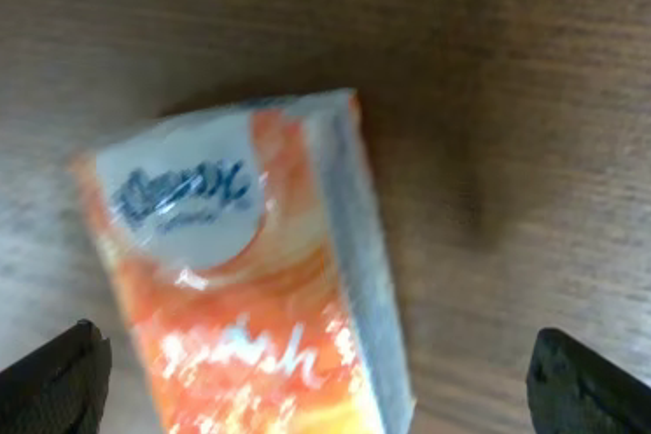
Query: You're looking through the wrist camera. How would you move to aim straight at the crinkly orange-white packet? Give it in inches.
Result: 0.5 inches left, 0.9 inches up
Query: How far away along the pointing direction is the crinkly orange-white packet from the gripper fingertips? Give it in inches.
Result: 0.4 inches
